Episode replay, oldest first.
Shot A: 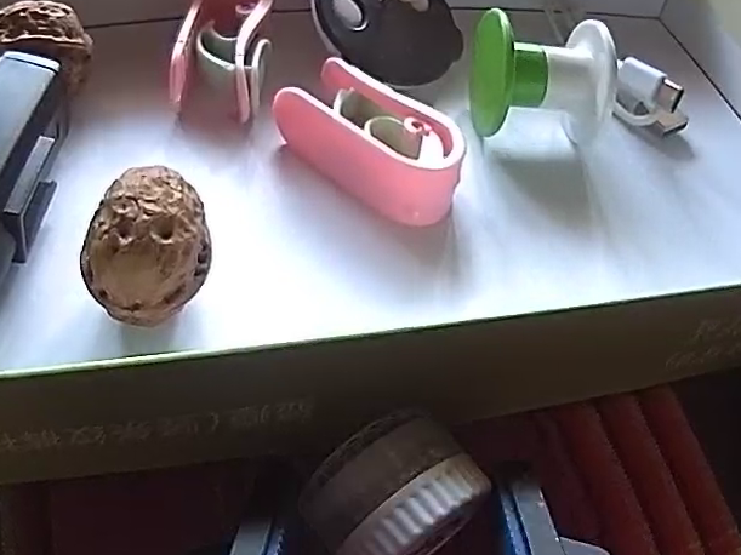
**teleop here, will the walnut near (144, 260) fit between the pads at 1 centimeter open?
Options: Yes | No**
No

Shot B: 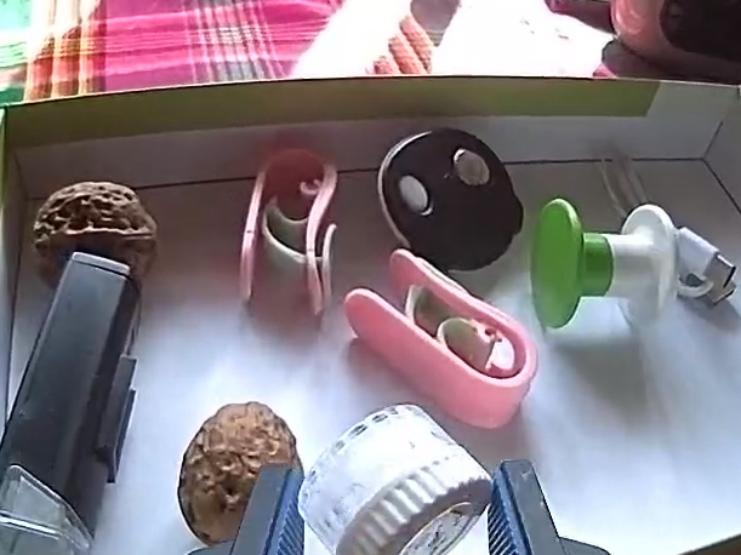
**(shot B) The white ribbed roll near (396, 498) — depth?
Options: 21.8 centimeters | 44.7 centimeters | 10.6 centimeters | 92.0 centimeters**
10.6 centimeters

